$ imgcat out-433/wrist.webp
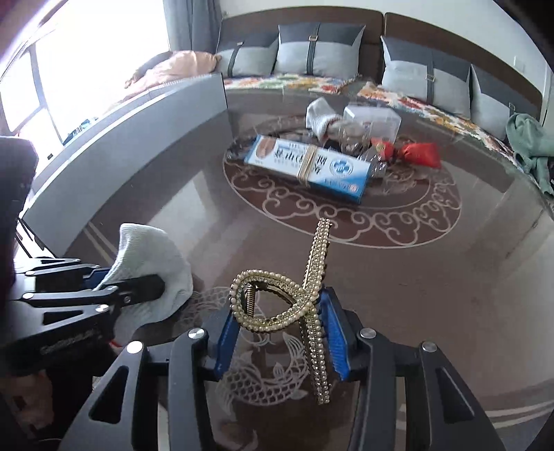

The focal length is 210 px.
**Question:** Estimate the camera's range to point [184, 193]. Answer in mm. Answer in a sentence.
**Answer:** The camera sees point [184, 193] at a depth of 247 millimetres.

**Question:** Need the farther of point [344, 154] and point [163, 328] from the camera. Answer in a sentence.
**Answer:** Checking point [344, 154] against point [163, 328], the farther from the camera turns out to be point [344, 154].

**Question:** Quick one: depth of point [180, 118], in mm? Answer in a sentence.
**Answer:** The depth of point [180, 118] is 336 millimetres.

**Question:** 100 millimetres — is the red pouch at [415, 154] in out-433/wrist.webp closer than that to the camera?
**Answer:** Nope.

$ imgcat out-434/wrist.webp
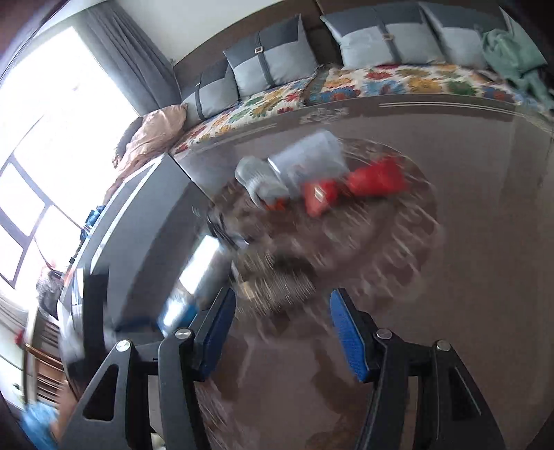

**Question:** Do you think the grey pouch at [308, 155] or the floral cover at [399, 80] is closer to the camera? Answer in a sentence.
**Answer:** Between the grey pouch at [308, 155] and the floral cover at [399, 80], the lens is nearest to the grey pouch.

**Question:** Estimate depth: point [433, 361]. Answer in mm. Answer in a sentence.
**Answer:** Point [433, 361] is at a depth of 53 millimetres.

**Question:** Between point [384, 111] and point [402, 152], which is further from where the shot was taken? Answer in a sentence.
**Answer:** Between point [402, 152] and point [384, 111], the greater distance from the camera belongs to point [384, 111].

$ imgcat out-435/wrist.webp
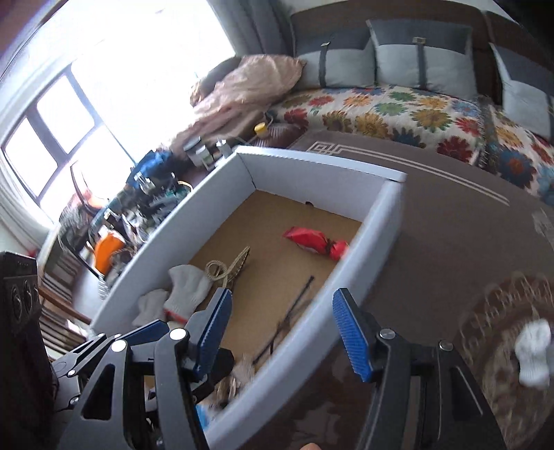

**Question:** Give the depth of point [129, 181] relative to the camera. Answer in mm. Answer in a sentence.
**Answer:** Point [129, 181] appears at a camera distance of 884 millimetres.

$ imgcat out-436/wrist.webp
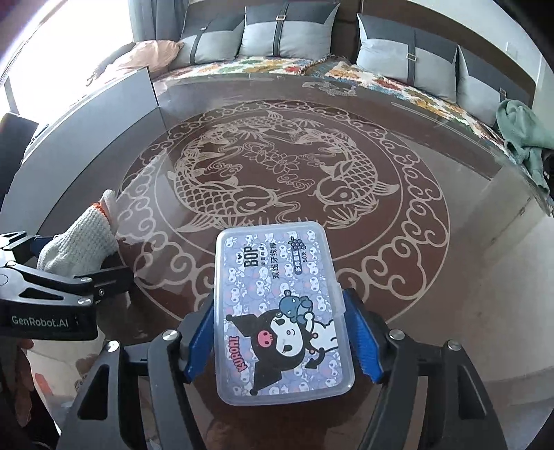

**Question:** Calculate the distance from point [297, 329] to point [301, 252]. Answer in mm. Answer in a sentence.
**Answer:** Point [297, 329] and point [301, 252] are 37 millimetres apart.

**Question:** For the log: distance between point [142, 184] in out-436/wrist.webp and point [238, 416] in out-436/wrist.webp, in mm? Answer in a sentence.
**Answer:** The distance from point [142, 184] in out-436/wrist.webp to point [238, 416] in out-436/wrist.webp is 223 millimetres.

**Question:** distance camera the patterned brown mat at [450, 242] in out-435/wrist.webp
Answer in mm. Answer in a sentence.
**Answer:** The patterned brown mat at [450, 242] in out-435/wrist.webp lies at roughly 233 millimetres from the camera.

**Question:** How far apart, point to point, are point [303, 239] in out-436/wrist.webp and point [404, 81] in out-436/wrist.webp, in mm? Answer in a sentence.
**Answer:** Going straight from point [303, 239] in out-436/wrist.webp to point [404, 81] in out-436/wrist.webp covers 1113 millimetres.

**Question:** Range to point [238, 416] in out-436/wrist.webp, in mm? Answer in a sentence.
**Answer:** The estimated depth of point [238, 416] in out-436/wrist.webp from the camera is 85 millimetres.

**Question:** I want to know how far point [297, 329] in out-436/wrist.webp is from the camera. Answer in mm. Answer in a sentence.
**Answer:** Measured from the camera, point [297, 329] in out-436/wrist.webp is 84 millimetres away.

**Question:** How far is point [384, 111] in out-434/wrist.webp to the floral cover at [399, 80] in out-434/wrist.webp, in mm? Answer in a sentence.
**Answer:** Point [384, 111] in out-434/wrist.webp and the floral cover at [399, 80] in out-434/wrist.webp sit about 455 millimetres from each other.

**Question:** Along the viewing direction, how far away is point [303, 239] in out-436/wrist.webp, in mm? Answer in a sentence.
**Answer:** Point [303, 239] in out-436/wrist.webp appears at a camera distance of 108 millimetres.

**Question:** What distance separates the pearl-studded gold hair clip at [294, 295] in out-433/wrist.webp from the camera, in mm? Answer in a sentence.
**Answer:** The pearl-studded gold hair clip at [294, 295] in out-433/wrist.webp appears at a camera distance of 115 millimetres.

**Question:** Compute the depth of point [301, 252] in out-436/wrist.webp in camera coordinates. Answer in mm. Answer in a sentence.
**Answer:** Point [301, 252] in out-436/wrist.webp has a depth from the camera of 104 millimetres.

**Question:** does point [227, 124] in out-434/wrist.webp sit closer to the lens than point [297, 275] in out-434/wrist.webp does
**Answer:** Nope.

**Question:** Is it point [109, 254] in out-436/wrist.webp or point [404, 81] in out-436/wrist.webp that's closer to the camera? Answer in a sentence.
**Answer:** Of point [109, 254] in out-436/wrist.webp and point [404, 81] in out-436/wrist.webp, the camera is closer to point [109, 254] in out-436/wrist.webp.

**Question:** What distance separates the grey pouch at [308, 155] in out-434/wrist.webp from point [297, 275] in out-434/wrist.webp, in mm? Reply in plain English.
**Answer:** Straight-line distance, the grey pouch at [308, 155] in out-434/wrist.webp to point [297, 275] in out-434/wrist.webp: 140 millimetres.

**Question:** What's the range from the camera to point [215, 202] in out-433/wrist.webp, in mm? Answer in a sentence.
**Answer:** In camera coordinates, point [215, 202] in out-433/wrist.webp has a depth of 230 millimetres.

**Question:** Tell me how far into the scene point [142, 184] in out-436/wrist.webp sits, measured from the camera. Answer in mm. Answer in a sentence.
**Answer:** Point [142, 184] in out-436/wrist.webp is at a depth of 187 millimetres.

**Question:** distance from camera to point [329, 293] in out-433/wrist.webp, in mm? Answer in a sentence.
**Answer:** The distance from the camera to point [329, 293] in out-433/wrist.webp is 107 millimetres.

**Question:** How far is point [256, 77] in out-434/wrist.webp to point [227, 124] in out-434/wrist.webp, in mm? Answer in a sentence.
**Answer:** Measured point to point, point [256, 77] in out-434/wrist.webp and point [227, 124] in out-434/wrist.webp are 433 millimetres apart.

